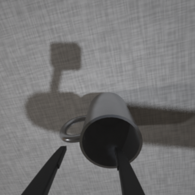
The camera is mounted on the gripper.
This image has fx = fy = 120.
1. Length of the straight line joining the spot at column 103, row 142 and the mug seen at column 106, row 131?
Around 3.2 cm.
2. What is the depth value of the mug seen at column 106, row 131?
Roughly 21.1 cm from the viewpoint.
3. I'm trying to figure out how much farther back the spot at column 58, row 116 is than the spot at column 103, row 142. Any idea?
Depth difference is 5.0 cm.
